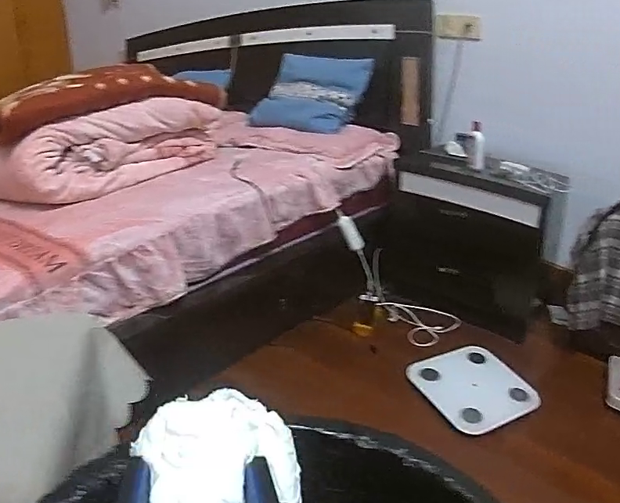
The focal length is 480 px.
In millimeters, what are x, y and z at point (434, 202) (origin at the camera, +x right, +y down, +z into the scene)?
(384, -160, 1435)

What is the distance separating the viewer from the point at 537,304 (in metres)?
1.61

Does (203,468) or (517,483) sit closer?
(203,468)

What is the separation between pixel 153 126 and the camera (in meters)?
1.32

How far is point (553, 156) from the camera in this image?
1.48 m

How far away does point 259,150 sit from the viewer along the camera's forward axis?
1569 millimetres

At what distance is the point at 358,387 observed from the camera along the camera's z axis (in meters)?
1.18

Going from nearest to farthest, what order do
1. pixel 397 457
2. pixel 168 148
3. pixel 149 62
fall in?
pixel 397 457 < pixel 168 148 < pixel 149 62

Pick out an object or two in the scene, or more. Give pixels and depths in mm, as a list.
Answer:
- rolled pink quilt (91,156): 1186 mm
- white bathroom scale (470,386): 1158 mm
- dark nightstand (466,234): 1392 mm
- bed (114,234): 967 mm
- dark headboard (272,35): 1993 mm

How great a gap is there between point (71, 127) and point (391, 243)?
3.373ft

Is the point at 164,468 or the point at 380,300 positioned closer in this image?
the point at 164,468

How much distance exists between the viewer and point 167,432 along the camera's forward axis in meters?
0.12

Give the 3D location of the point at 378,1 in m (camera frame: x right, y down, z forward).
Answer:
(0.310, -0.966, 1.665)

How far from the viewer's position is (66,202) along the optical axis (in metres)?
1.12

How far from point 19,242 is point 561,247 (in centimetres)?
164.8

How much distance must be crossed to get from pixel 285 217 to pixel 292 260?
12.0 centimetres

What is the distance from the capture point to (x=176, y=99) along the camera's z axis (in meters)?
1.37

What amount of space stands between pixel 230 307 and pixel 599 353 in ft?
3.77
